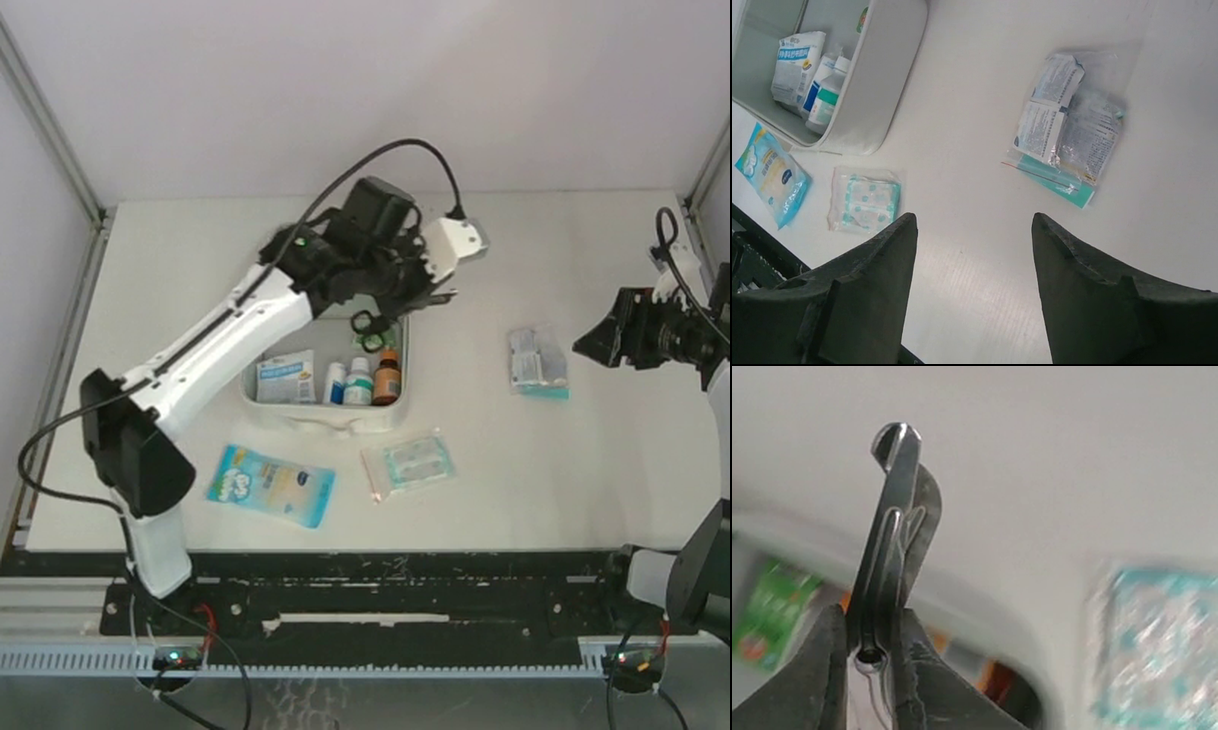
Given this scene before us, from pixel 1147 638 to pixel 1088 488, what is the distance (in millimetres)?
90

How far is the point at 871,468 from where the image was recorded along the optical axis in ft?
1.237

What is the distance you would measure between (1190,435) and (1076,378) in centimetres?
6.9

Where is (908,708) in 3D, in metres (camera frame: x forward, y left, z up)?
(0.087, 0.009, -0.022)

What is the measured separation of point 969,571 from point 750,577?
0.131 metres

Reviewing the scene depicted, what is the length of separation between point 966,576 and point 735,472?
0.156 meters

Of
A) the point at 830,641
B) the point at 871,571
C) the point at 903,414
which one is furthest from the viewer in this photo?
the point at 903,414

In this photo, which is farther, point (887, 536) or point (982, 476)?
point (982, 476)

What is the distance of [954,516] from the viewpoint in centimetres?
37.7

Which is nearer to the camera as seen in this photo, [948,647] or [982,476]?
[948,647]

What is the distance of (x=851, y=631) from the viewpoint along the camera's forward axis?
0.124 metres

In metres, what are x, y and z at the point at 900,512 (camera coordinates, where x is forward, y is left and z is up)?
(0.136, 0.016, 0.008)

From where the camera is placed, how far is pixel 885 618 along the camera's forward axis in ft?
0.435

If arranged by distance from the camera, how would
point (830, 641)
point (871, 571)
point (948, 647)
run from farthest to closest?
point (948, 647) → point (871, 571) → point (830, 641)

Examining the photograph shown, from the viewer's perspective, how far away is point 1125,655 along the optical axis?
0.378 metres

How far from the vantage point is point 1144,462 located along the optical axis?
0.370 meters

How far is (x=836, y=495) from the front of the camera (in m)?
0.379

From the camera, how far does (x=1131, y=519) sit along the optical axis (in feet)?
1.223

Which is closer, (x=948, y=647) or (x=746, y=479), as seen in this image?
(x=948, y=647)

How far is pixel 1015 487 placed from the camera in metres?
0.374

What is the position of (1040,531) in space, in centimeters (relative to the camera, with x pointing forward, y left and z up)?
(37.6, -3.6, 0.9)

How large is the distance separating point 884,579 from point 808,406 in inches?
10.67

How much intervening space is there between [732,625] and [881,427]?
151mm
